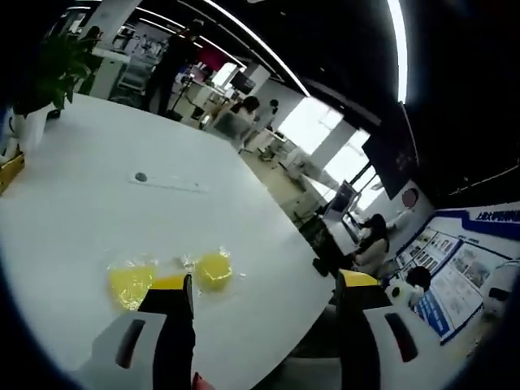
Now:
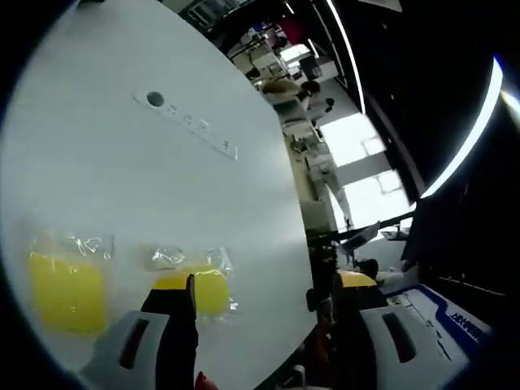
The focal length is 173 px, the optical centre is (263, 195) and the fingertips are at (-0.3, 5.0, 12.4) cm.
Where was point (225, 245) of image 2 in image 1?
[223, 244]
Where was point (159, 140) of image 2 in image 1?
[156, 200]
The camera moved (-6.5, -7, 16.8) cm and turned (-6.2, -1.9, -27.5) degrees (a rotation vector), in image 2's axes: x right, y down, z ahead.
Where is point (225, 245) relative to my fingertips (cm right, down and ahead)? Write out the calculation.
In image 1: (223, 244)
Lens distortion: small
Corrected for the turn = (223, 244) rotated by (6.2, 1.9, 27.5) degrees = (216, 203)
Disparity in y = 203 - 245 = -42 px
Pixels from centre = 203 - 195 = 8 px
Depth = (focal length × move down - pixels from centre × move ahead) / disparity = (173 × (-7) - 8 × 16.8) / (-42) = (-1211 - 134.4) / (-42) = -1345.4 / (-42) = 32.0 cm
Right of the camera ≈ -7.3 cm
Down from the camera ≈ 9.8 cm
Offset = (right, down, depth) - fingertips = (-7.3, 9.8, 32.0) - (-0.3, 5.0, 12.4) = (-7.0, 4.8, 19.6) cm
Would closing now pinch that exact spot? no
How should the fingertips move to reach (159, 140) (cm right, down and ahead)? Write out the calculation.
In image 1: (156, 200)
Lens distortion: too large to triangulate
Depth ≈ 24.4 cm
Right of the camera ≈ -17.6 cm
Down from the camera ≈ -9.2 cm
Offset = (right, down, depth) - fingertips = (-17.6, -9.2, 24.4) - (-0.3, 5.0, 12.4) = (-17.3, -14.2, 12.0) cm
Would closing now pinch that exact spot? no
